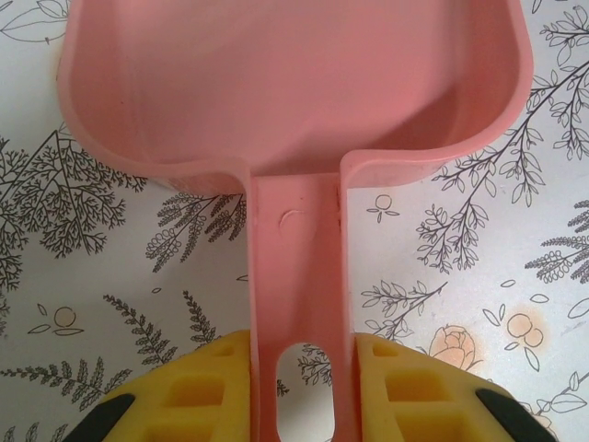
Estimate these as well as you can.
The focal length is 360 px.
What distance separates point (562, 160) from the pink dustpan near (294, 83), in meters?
They're about 0.103 meters apart.
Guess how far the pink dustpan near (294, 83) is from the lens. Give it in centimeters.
That's 13.5 centimeters.
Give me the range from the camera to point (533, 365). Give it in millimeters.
That's 124 millimeters.
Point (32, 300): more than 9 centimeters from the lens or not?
Yes
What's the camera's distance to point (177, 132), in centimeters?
That's 13.5 centimeters.
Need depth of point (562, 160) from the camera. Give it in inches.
5.1 inches.
